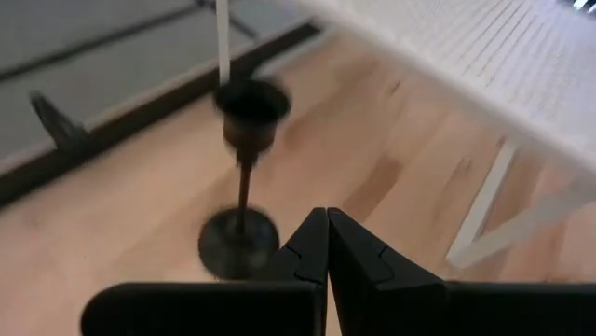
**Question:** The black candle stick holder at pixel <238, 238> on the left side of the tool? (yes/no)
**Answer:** yes

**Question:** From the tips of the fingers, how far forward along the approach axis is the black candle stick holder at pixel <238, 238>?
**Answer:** 12.3 centimeters

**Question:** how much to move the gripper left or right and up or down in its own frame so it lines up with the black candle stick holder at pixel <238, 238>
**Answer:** left: 6.2 centimeters and down: 8.4 centimeters

